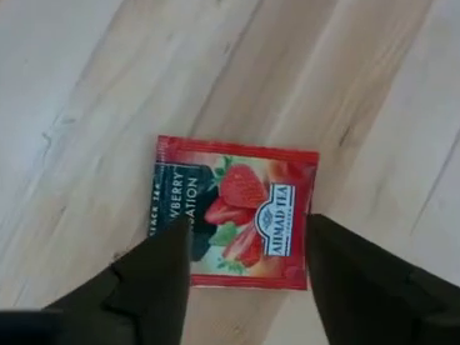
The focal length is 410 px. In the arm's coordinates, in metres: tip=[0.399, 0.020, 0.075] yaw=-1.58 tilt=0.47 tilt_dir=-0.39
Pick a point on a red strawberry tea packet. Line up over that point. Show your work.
Red strawberry tea packet: at (236, 211)
Going straight down, the gripper lands at: (206, 221)
Error right in the image ~ 0.014 m
Error up in the image ~ 0.004 m
Image right, in the arm's axes = (cos(yaw), sin(yaw)) = (cos(-1.58), sin(-1.58)) = (-0.009, -1.000)
Image up, in the arm's axes = (-sin(yaw), cos(yaw)) = (1.000, -0.009)
Move = error right * image right + error up * image up = 0.014 * (-0.009, -1.000) + 0.004 * (1.000, -0.009) = (0.004, -0.014) m
New position = tip + move = (0.399, 0.020) + (0.004, -0.014) = (0.403, 0.006) m
Length of the move = sqrt(0.004**2 + (-0.014)**2) = 0.015 m
Lined up to begin with (within 0.02 m)? 0.015 < 0.02, so yes
